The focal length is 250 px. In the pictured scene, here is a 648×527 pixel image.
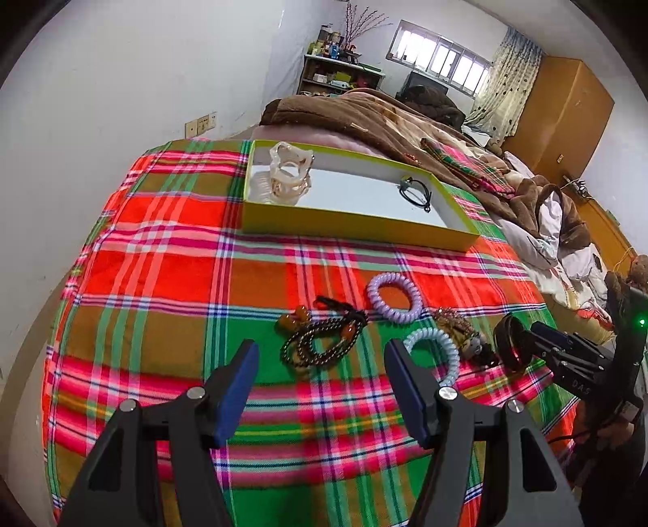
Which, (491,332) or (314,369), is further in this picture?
(491,332)

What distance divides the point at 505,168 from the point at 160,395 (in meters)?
1.372

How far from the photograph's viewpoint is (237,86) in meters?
1.053

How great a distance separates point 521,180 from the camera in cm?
73.9

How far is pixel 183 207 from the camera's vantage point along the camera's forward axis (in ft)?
0.690

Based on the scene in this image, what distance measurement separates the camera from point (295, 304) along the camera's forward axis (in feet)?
0.586

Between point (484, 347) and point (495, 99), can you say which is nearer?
point (484, 347)

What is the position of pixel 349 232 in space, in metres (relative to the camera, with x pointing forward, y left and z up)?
(0.231, -0.028, 0.044)

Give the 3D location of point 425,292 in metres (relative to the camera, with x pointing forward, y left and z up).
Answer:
(0.218, -0.098, -0.012)

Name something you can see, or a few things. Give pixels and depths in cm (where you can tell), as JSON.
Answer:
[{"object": "dark bead bracelet", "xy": [320, 345]}, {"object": "purple coil tie", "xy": [395, 300]}, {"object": "black hair tie", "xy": [415, 191]}, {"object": "yellow-green tray", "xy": [348, 225], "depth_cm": 22.3}, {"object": "black wristband", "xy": [512, 343]}, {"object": "blue coil tie", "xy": [435, 353]}]

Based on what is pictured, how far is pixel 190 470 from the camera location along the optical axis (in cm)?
4.2

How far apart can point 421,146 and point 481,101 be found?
81.76 inches

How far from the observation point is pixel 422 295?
21.3cm

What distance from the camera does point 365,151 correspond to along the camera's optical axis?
0.480 m

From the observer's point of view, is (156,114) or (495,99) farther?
(495,99)

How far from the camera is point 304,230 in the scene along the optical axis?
0.220 meters

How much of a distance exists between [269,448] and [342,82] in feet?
8.258

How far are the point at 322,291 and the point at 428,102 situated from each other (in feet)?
8.016
